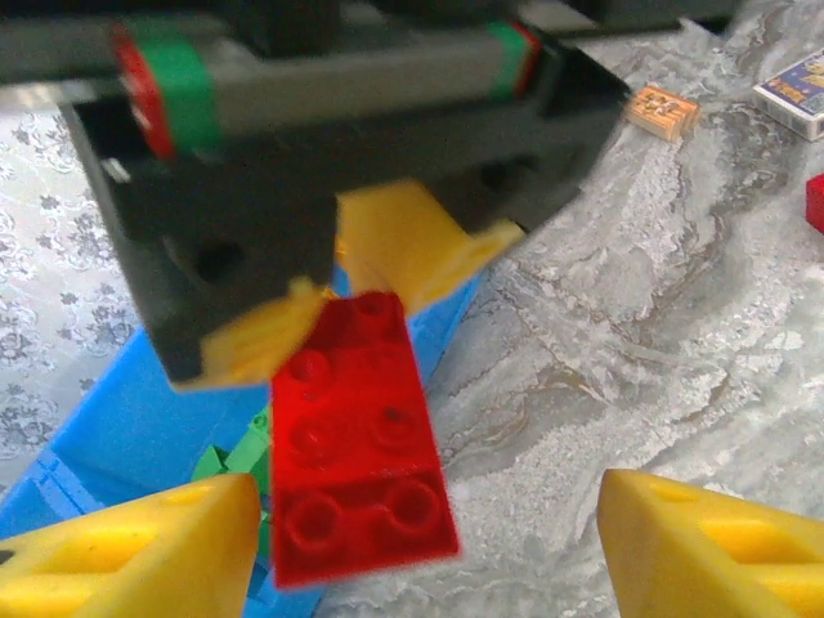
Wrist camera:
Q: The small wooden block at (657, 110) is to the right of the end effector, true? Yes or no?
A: yes
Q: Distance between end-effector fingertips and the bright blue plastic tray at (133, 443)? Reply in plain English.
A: 40.6 centimeters away.
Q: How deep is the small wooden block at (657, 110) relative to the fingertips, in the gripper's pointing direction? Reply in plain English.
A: 36.3 centimeters more.
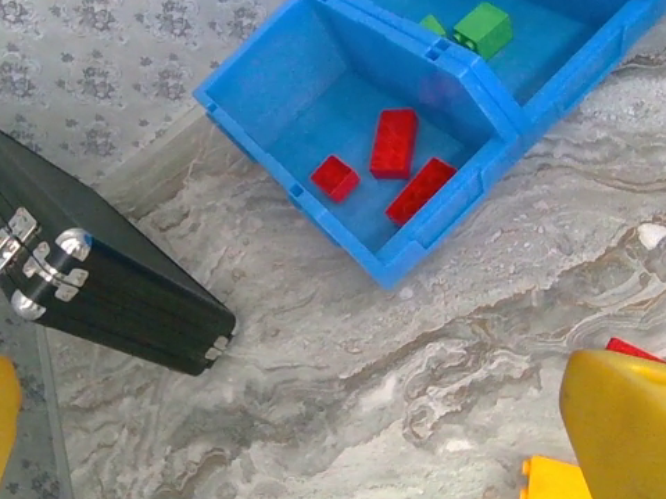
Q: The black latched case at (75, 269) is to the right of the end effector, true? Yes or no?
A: no
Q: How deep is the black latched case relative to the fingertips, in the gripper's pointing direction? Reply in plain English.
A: 21.0 centimeters more.
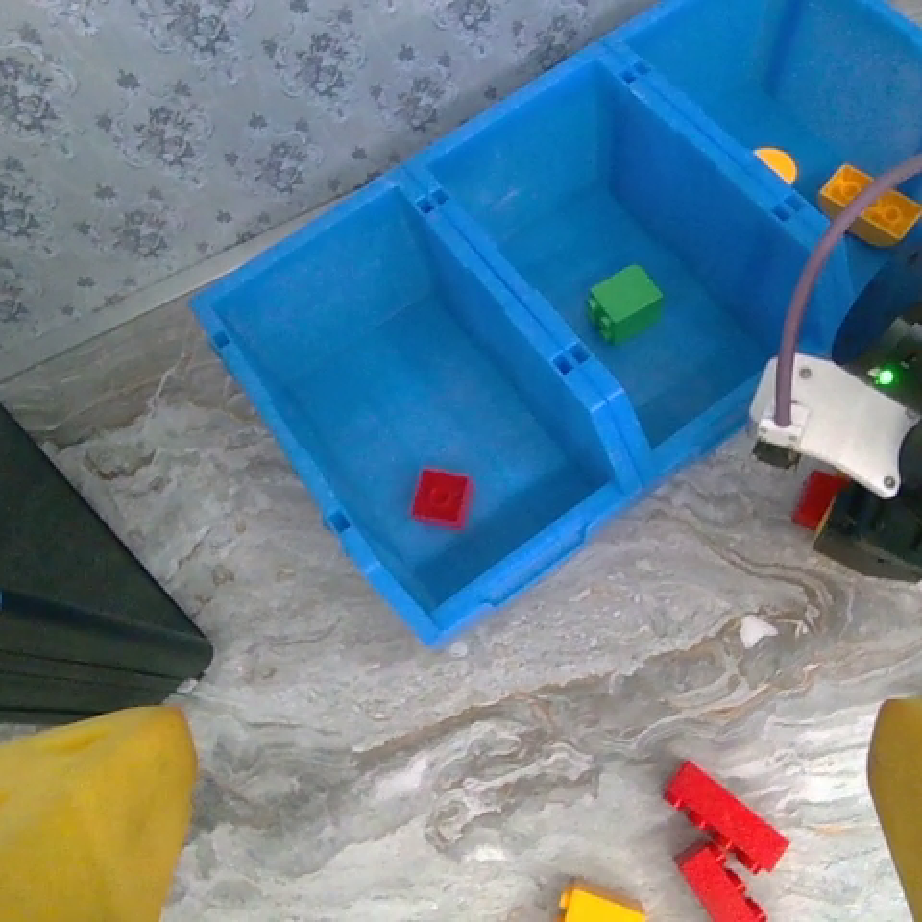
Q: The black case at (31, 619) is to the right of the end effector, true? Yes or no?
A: no
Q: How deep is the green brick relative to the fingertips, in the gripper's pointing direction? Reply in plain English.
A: 42.6 centimeters more.
